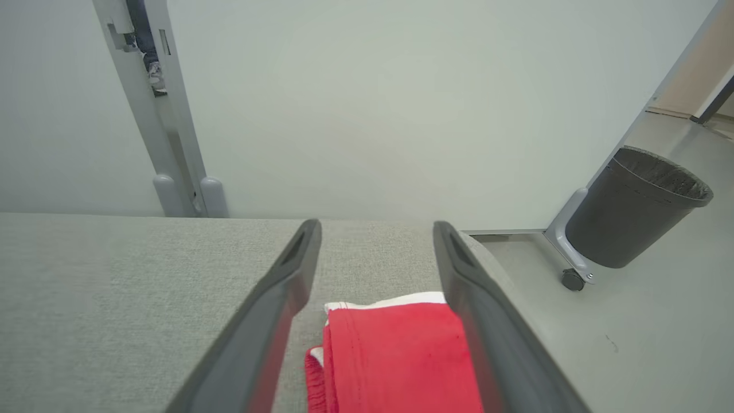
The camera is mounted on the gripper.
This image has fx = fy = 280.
Input: How far from the camera would you say the point at (535, 67) is? In inches, please. Leave out the unit.
Output: 21.1
Input: Locate a pale wall with one point.
Output: (372, 103)
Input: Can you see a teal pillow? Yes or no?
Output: no
